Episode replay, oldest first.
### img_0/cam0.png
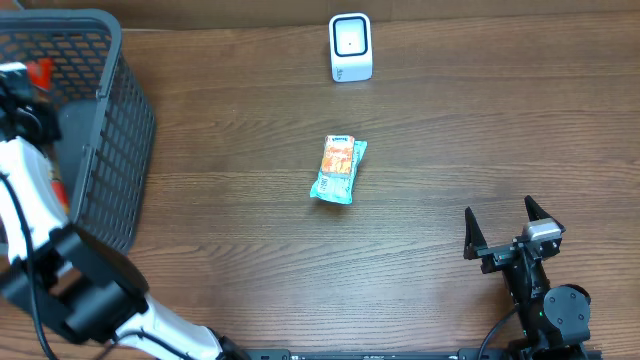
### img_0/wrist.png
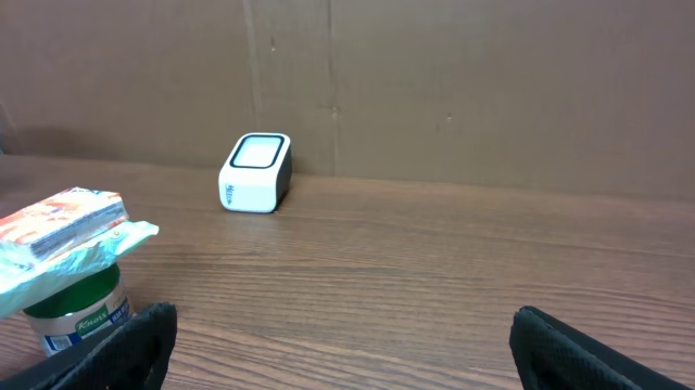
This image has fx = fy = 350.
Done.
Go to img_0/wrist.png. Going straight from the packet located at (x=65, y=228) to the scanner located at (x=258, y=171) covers 27.7 centimetres.
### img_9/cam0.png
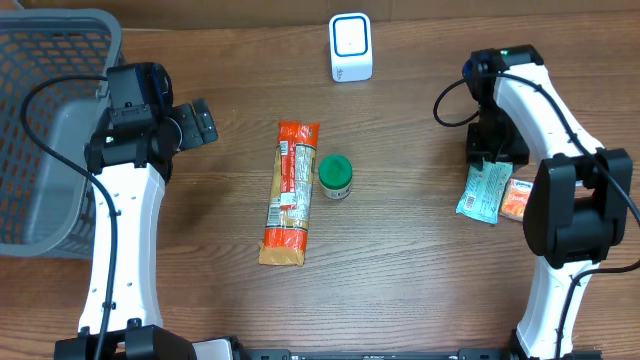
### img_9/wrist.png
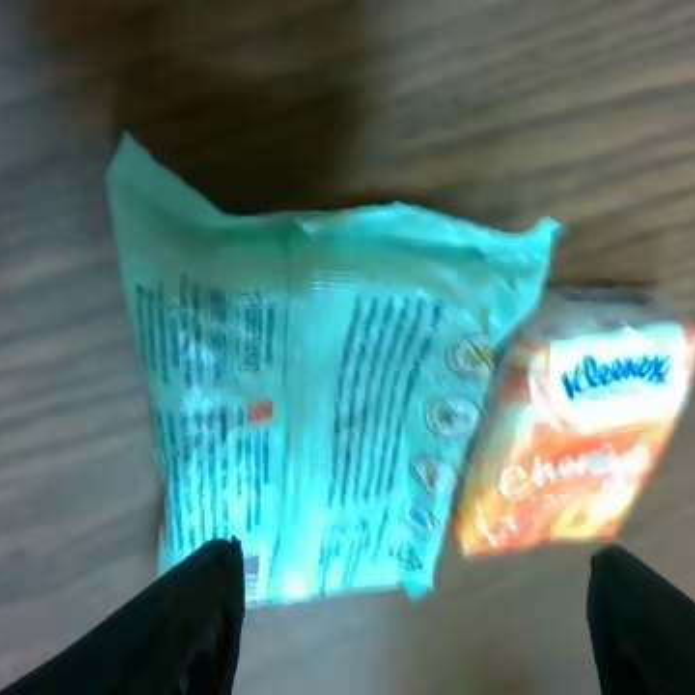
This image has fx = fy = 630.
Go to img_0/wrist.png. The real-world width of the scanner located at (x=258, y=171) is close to 11.1 centimetres.
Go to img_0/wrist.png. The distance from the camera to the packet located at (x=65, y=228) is 25.5 centimetres.
